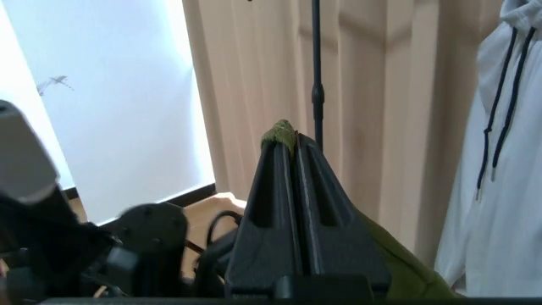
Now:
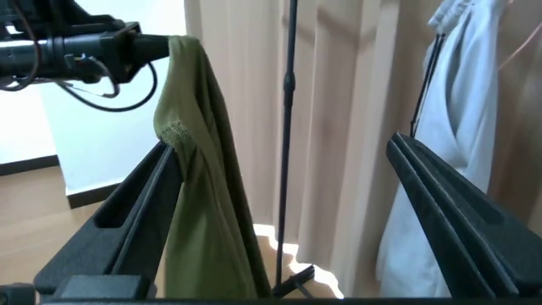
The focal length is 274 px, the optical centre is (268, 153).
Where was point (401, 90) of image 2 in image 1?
[447, 92]
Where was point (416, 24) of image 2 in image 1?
[458, 20]
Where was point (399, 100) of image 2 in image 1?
[445, 103]
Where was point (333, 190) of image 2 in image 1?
[374, 204]
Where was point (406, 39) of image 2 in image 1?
[449, 37]
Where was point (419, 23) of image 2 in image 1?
[462, 18]
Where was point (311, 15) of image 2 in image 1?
[332, 22]
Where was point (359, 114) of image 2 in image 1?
[397, 122]
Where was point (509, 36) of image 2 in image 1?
out of view
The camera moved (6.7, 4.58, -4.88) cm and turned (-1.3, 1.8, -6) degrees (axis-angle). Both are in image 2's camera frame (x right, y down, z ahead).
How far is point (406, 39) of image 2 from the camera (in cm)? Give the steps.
In image 1: (449, 37)
Lens distortion: small
With the camera's turn undone = (449, 37) rotated by (1.3, -1.8, 6) degrees = (450, 51)
Disparity in x = 450 - 406 = 44 px
Pixels from centre = 450 - 268 = 182 px
Depth = (focal length · move right - pixels from centre · move ahead) / disparity = (274 · 6.7 - 182 · (-4.88)) / 44 = (1835.8 - (-888.16)) / 44 = 2723.96 / 44 = 61.9 cm
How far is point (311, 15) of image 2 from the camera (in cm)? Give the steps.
In image 1: (332, 22)
Lens distortion: small
With the camera's turn undone = (332, 22) rotated by (1.3, -1.8, 6) degrees = (337, 22)
Disparity in x = 337 - 311 = 26 px
Pixels from centre = 337 - 268 = 69 px
Depth = (focal length · move right - pixels from centre · move ahead) / disparity = (274 · 6.7 - 69 · (-4.88)) / 26 = (1835.8 - (-336.72)) / 26 = 2172.52 / 26 = 83.6 cm
